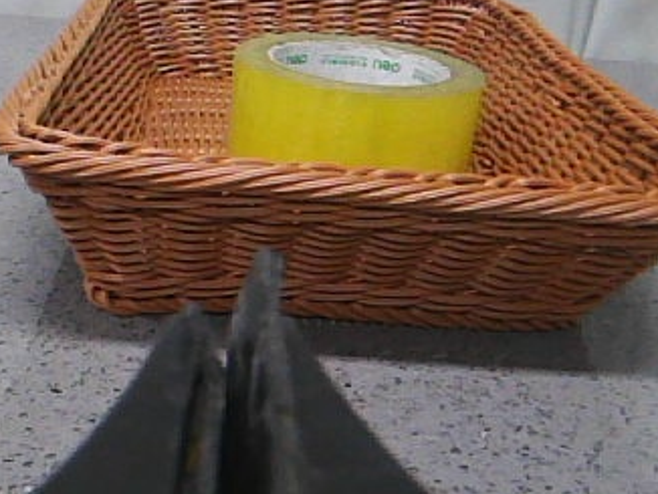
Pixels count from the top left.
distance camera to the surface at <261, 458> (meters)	0.091
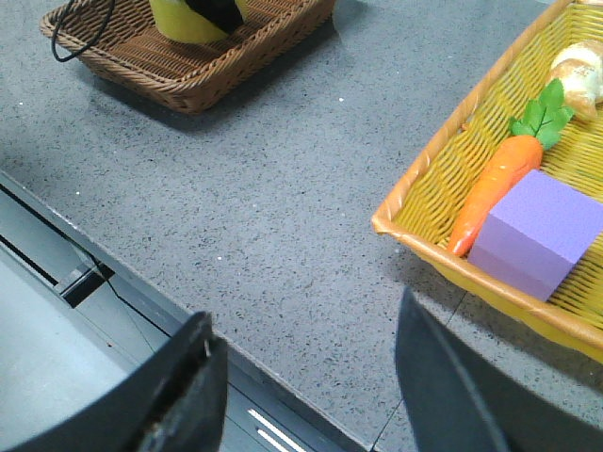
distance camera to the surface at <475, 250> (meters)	0.343
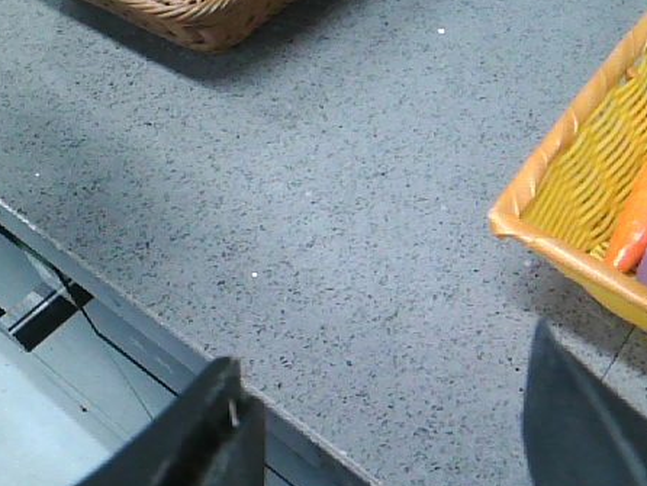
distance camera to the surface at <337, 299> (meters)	0.376
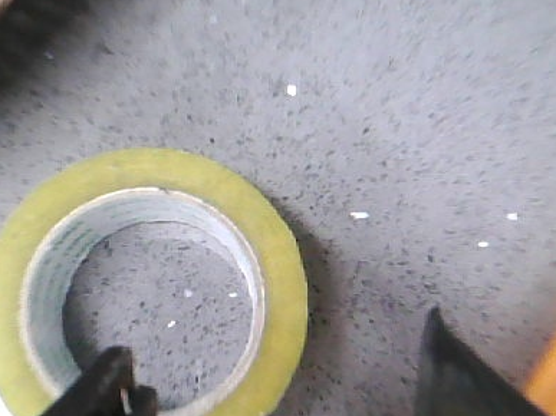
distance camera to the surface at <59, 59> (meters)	0.301
